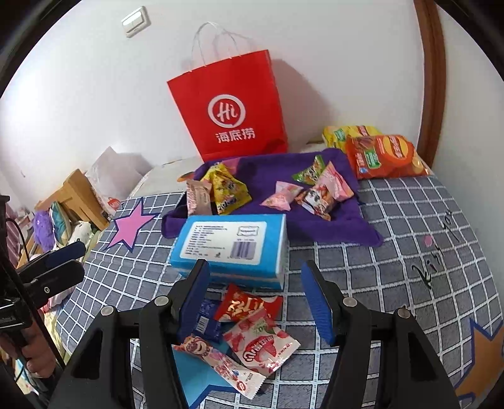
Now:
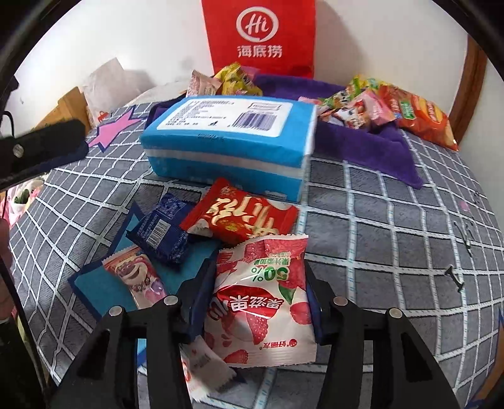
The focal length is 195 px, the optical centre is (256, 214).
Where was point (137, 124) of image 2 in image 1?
[151, 223]
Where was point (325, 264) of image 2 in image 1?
[301, 326]
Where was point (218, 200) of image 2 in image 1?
[232, 302]
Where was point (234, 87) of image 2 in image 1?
[222, 193]
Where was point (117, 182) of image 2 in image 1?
[157, 284]
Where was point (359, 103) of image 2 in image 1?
[321, 188]
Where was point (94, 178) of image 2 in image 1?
[135, 279]
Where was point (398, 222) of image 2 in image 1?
[355, 285]
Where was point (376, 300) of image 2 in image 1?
hidden
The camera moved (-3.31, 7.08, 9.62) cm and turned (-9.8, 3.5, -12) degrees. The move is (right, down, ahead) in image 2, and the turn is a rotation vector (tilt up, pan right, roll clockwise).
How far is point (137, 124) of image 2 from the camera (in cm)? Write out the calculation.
In image 1: (151, 223)
Lens distortion: too large to triangulate
Estimated depth ≈ 29.1 cm
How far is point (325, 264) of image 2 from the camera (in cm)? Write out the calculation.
In image 1: (301, 326)
Lens distortion: too large to triangulate
Estimated depth ≈ 13.0 cm
